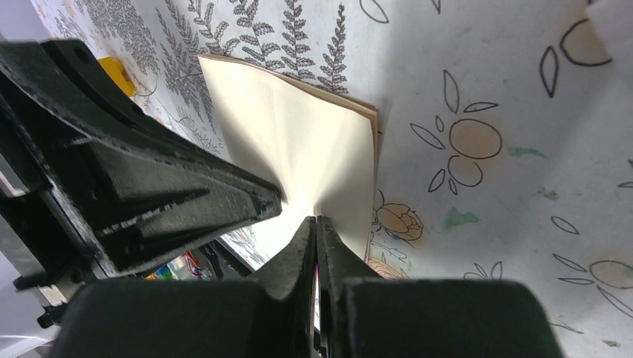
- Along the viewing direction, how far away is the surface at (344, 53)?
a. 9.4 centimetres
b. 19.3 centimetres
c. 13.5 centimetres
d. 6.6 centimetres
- a.
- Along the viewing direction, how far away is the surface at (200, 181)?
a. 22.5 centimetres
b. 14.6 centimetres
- b.
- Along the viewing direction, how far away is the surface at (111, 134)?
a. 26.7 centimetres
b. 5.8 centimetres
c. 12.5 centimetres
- c.
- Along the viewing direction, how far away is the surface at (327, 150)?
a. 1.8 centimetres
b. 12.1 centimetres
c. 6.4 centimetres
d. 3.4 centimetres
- b.
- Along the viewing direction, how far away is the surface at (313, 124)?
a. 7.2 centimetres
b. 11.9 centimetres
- b.
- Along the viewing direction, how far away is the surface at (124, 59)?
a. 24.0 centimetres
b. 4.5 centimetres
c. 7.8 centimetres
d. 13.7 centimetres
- a.
